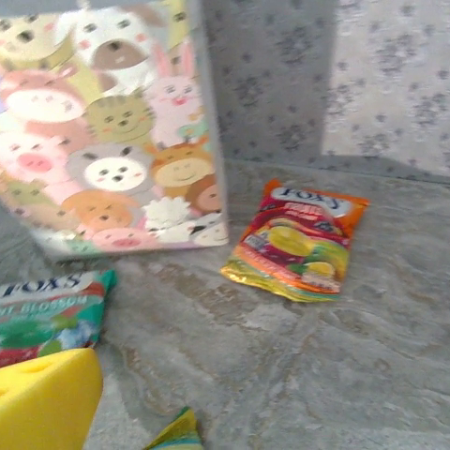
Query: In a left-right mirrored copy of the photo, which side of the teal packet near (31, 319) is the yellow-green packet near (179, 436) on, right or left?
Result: Left
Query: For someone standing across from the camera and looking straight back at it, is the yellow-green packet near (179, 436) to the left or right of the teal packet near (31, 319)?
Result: Left
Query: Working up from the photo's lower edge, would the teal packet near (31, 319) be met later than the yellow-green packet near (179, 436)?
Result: Yes
